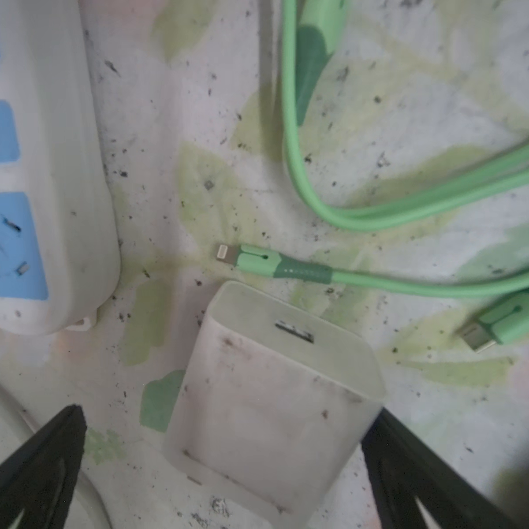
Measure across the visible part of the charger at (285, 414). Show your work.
Real size ≈ 5.2 cm
Edges: (188, 361), (354, 452)
Size in pixels = √((354 - 188)² + (452 - 361)²) = 189 px
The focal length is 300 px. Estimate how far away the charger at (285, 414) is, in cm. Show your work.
Depth = focal length · real size / size in pixels = 300 · 5.2 / 189 = 8.3 cm
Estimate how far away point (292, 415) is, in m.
0.08
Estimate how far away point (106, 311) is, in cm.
13.2
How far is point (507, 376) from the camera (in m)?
0.10
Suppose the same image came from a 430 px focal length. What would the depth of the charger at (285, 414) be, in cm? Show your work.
Depth = focal length · real size / size in pixels = 430 · 5.2 / 189 = 11.8 cm
